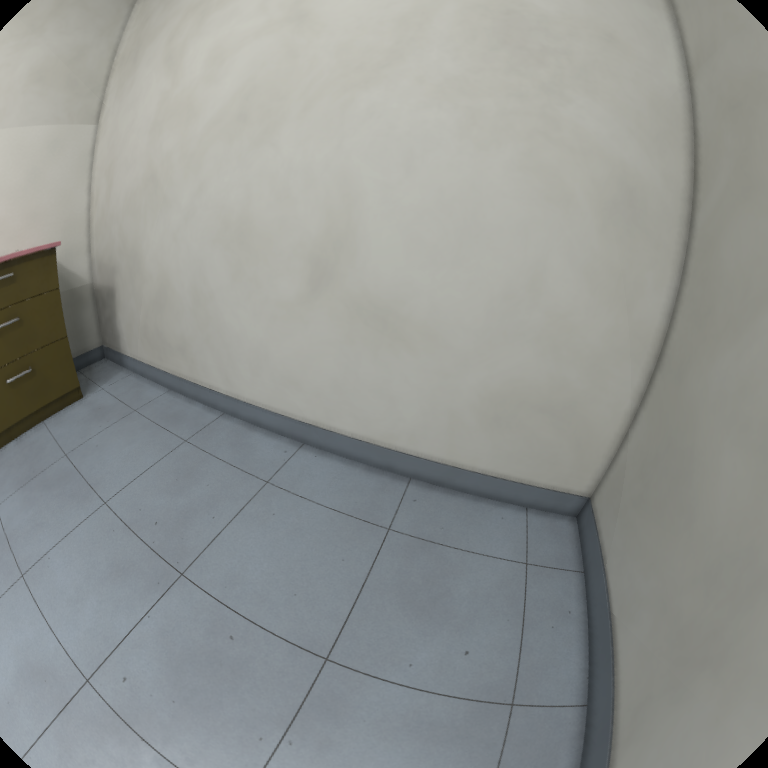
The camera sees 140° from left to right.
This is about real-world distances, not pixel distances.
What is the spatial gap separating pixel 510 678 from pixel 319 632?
1.360 ft

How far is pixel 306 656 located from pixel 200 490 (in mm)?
570

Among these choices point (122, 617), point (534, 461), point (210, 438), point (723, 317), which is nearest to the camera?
point (723, 317)

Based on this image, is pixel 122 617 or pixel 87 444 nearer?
pixel 122 617

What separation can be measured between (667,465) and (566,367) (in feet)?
1.13

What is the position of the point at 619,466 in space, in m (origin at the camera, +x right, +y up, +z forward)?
(0.644, -0.226, 0.671)

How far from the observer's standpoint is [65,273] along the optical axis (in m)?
1.04

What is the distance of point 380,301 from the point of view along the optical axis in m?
0.78

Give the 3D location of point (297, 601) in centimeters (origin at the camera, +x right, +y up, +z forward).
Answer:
(-19.0, -47.7, 55.7)

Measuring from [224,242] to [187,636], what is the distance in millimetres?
1083

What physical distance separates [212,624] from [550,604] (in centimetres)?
78.0

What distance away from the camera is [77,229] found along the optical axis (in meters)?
1.02

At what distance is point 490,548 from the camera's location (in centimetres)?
73.3

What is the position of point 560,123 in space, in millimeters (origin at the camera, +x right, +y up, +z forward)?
(395, 584, 452)

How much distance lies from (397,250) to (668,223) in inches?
26.96

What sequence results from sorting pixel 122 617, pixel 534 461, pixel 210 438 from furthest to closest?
pixel 210 438
pixel 534 461
pixel 122 617

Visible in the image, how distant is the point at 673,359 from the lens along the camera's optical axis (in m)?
0.51

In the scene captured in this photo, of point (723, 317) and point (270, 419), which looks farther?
point (270, 419)

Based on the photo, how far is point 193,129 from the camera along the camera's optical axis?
2.327 feet

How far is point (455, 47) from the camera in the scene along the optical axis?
430 millimetres

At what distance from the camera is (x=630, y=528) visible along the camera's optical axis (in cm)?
52.1

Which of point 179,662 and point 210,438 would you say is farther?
point 210,438

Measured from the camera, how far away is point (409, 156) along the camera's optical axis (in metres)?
0.60
